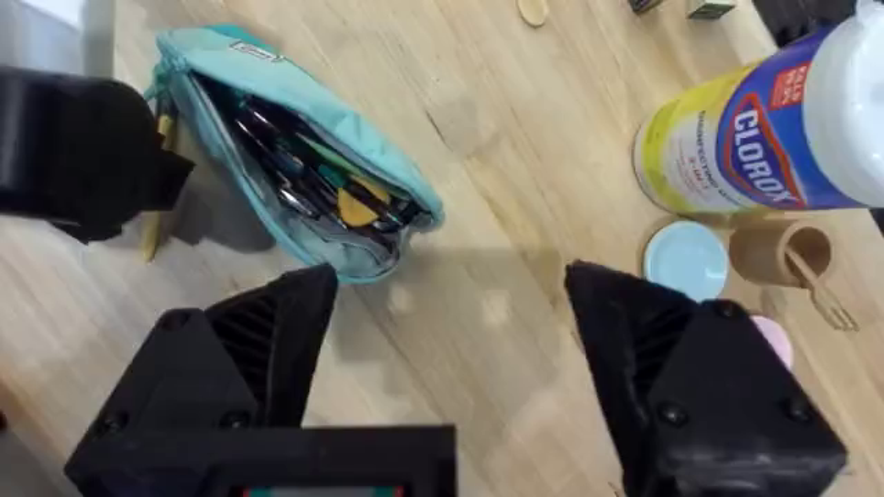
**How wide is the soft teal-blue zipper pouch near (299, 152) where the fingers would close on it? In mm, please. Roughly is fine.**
That'd be about 92 millimetres.

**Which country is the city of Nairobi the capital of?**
Kenya

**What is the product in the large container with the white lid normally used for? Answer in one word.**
Disinfecting

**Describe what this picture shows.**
A black gripper hovers over a light wooden table holding an open teal pouch full of pens, a Clorox wipes container, a small brown cup with a little wooden fork, and a few other small items.

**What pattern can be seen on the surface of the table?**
The table has a streaky wood grain pattern.

